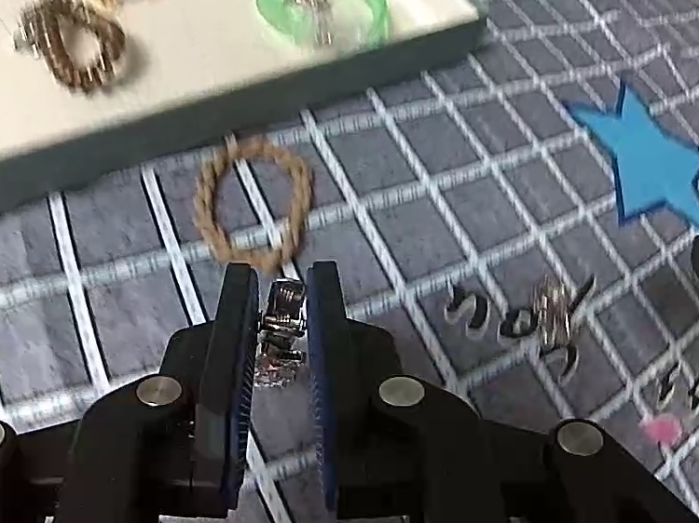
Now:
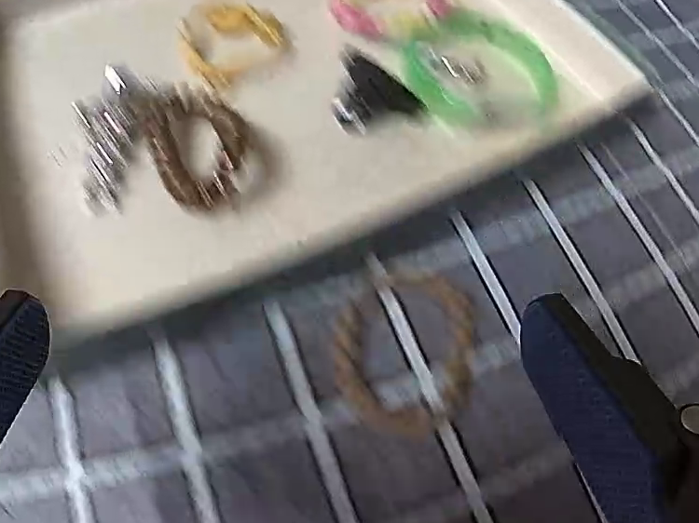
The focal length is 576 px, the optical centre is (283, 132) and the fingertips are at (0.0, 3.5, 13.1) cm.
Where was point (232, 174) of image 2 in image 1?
[107, 66]
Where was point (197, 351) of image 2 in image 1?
[83, 202]
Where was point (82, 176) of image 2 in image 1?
out of view
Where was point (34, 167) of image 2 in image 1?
out of view
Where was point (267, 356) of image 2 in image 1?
[140, 207]
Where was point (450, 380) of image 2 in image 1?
[291, 228]
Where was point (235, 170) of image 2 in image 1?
[110, 63]
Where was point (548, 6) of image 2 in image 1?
out of view
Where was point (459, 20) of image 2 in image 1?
out of view
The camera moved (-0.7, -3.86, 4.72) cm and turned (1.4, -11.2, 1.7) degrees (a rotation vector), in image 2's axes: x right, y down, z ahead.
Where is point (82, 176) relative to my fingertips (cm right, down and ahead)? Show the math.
Match in image 1: out of view, so can't triangulate
Estimated depth ≈ 22.3 cm
Right of the camera ≈ -8.2 cm
Down from the camera ≈ 1.8 cm
From the fingertips = (right, down, depth) − fingertips = (-8.2, 1.8, 22.3) − (0.0, 3.5, 13.1) = (-8.2, -1.7, 9.2) cm
If I closed now, would that point be between the fingertips? no
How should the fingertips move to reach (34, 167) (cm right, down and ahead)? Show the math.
Match in image 1: out of view, so can't triangulate
Estimated depth ≈ 22.5 cm
Right of the camera ≈ -10.5 cm
Down from the camera ≈ 1.5 cm
From the fingertips = (right, down, depth) − fingertips = (-10.5, 1.5, 22.5) − (0.0, 3.5, 13.1) = (-10.5, -2.0, 9.4) cm
If I closed now, would that point be between the fingertips? no
